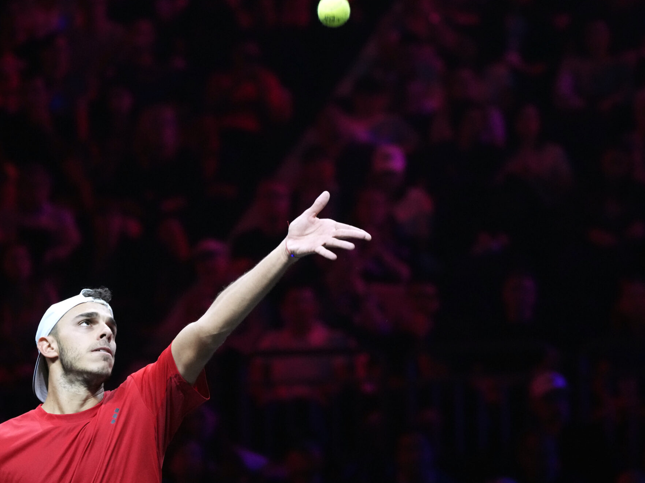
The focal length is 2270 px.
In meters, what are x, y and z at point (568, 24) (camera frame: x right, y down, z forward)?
(2.16, -1.91, 19.89)

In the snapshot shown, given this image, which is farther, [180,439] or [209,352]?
[180,439]

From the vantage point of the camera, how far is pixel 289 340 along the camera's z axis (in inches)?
634

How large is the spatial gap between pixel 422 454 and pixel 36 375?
5333mm

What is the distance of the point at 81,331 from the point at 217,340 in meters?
0.79

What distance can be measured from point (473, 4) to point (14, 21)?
4.25m

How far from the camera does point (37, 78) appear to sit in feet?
65.5

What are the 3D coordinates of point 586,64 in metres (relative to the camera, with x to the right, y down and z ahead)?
(2.23, -1.49, 19.12)

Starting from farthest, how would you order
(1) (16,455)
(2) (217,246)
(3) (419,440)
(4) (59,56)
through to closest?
(4) (59,56) → (2) (217,246) → (3) (419,440) → (1) (16,455)

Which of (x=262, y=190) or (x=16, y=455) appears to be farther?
(x=262, y=190)

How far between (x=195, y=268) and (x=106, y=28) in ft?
14.7

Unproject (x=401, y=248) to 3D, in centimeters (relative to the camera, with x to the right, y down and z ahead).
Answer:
(59, 5, 1702)

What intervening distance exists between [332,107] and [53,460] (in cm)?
1144

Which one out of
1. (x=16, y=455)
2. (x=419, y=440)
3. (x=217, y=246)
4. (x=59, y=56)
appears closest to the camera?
(x=16, y=455)

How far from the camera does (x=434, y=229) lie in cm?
1735

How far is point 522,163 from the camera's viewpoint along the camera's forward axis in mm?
17684

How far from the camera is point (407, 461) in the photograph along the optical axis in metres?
14.2

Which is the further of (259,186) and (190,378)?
(259,186)

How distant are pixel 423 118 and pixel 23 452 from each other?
11.1 m

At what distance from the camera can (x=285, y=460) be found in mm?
14960

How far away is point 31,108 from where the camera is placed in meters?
19.5

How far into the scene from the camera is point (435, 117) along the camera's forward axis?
18.9m

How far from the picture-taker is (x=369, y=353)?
15.2 meters
